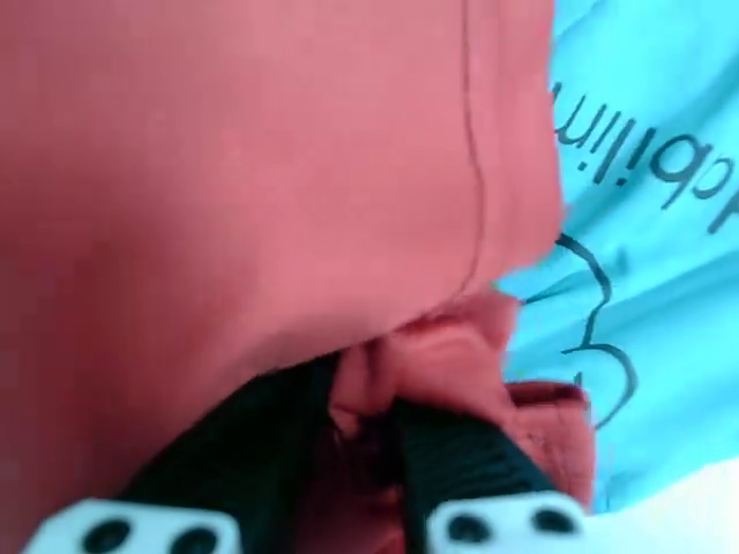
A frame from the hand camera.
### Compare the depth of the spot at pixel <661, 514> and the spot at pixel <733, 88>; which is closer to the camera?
the spot at pixel <733, 88>

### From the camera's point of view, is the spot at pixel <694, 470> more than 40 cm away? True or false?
false

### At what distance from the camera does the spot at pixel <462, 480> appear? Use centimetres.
approx. 8.2 cm

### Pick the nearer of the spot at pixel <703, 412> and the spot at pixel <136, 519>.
the spot at pixel <136, 519>

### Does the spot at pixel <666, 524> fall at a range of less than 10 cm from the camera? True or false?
false

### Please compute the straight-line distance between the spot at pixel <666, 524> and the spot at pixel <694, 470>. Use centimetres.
approx. 2.5 cm

